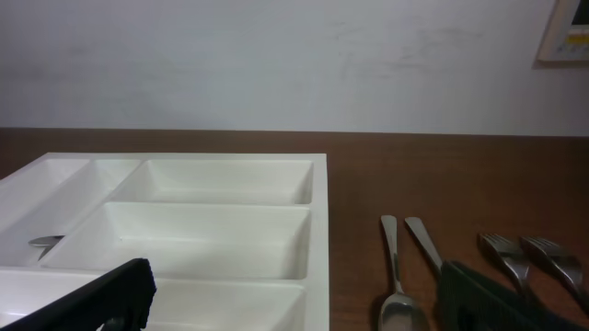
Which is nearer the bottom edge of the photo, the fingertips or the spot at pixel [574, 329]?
The spot at pixel [574, 329].
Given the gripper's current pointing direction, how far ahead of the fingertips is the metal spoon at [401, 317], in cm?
Roughly 10.8 cm.
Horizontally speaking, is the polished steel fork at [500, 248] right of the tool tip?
Yes.
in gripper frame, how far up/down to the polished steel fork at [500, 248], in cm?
Down 13.9 cm.
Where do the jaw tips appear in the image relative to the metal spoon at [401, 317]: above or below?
Above.
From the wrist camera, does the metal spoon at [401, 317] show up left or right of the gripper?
Right.
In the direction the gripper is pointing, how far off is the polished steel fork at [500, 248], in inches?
Roughly 7.0 in.
